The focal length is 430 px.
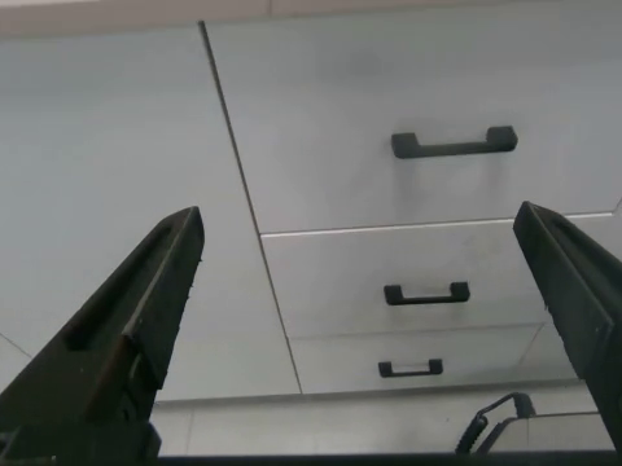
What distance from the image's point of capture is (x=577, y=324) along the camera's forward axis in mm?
95

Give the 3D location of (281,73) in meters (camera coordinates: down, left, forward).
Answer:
(-0.120, 0.022, 0.321)

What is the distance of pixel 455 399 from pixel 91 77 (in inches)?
32.09

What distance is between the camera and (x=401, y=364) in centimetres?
70.3

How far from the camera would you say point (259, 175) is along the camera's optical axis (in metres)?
0.396

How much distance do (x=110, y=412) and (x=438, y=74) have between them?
0.321m

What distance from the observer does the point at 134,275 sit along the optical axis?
99 millimetres

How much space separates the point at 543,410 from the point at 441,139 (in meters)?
0.680

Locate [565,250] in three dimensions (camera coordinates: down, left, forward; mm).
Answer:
(4, -64, 103)

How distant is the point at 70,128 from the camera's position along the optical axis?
0.355 meters

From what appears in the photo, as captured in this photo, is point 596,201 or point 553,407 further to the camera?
point 553,407

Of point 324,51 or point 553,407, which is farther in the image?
point 553,407

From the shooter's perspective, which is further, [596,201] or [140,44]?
[596,201]

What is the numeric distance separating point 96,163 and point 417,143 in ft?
0.924

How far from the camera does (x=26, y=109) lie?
1.120ft

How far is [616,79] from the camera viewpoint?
1.073 ft

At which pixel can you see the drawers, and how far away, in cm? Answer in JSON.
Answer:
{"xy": [436, 181], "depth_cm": 40.5}

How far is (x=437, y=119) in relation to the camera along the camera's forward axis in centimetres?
35.4
